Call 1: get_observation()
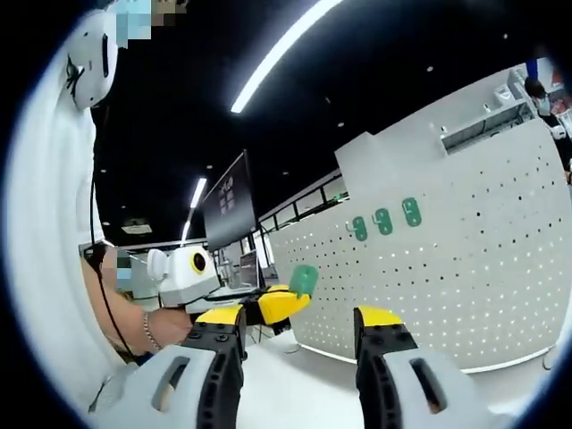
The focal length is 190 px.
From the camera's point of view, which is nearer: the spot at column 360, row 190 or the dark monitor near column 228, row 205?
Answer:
the dark monitor near column 228, row 205
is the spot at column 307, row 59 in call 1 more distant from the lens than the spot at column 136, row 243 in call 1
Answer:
no
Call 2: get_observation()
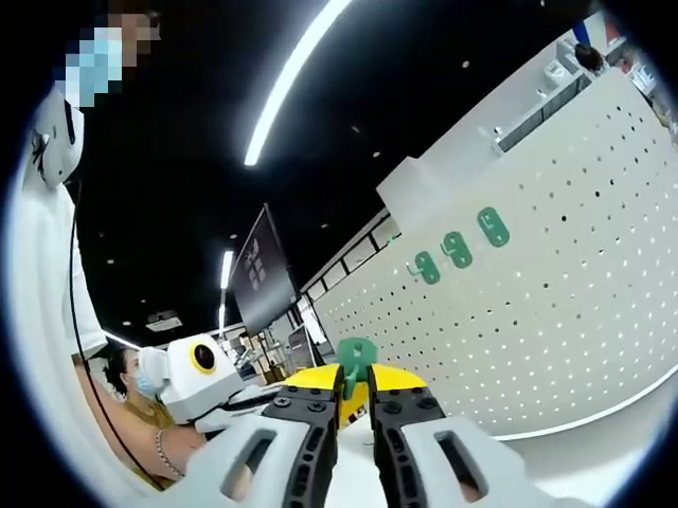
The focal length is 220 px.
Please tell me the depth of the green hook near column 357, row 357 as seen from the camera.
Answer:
about 0.12 m
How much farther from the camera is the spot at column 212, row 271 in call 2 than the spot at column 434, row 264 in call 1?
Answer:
3.08 m
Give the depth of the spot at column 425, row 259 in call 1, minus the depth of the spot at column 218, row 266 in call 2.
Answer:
-3.02 m
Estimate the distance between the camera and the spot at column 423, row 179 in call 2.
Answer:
about 2.64 m
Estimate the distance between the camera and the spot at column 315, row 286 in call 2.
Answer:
about 5.67 m
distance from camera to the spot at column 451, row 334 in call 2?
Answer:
about 0.27 m
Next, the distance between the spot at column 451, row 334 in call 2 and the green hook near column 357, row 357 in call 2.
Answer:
about 0.20 m
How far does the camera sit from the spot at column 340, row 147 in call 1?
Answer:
about 3.14 m
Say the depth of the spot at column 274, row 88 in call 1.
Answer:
about 1.86 m
